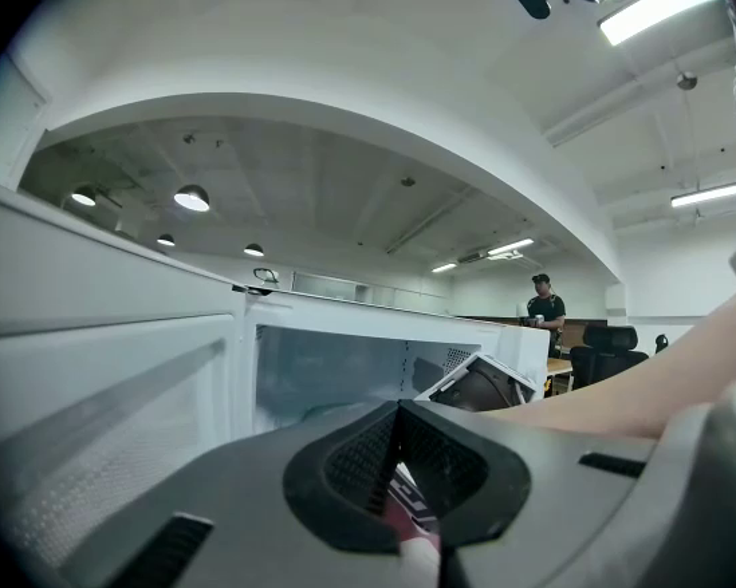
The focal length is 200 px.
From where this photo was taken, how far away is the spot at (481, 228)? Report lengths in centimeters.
384.3cm

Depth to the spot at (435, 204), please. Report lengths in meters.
3.611m

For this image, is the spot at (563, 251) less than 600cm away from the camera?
Yes

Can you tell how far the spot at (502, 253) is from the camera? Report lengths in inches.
150.4in

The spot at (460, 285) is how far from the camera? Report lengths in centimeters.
592.2cm

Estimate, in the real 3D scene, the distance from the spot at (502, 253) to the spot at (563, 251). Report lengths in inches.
63.2in

